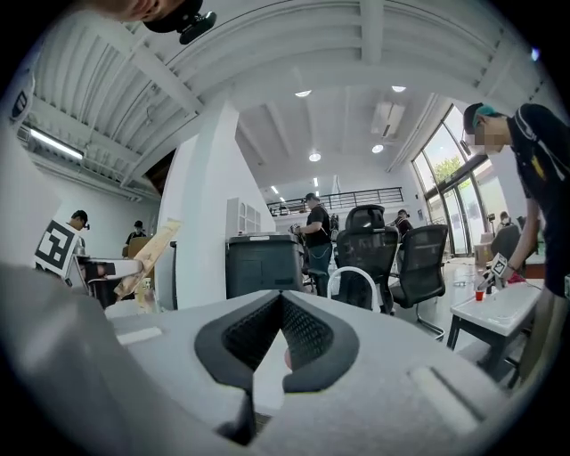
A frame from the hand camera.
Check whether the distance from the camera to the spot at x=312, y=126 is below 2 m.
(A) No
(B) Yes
(A)
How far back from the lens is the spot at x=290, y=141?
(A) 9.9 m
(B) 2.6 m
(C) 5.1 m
(C)
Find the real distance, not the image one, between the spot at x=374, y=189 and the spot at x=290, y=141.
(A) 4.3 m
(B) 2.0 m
(A)
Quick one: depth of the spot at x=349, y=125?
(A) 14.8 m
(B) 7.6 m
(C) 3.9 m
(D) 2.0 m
(C)
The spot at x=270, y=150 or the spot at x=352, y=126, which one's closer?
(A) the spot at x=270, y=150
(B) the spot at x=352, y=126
(B)
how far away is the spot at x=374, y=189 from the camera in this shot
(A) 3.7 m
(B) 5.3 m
(B)
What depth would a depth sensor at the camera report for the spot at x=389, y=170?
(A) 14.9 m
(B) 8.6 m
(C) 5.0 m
(C)
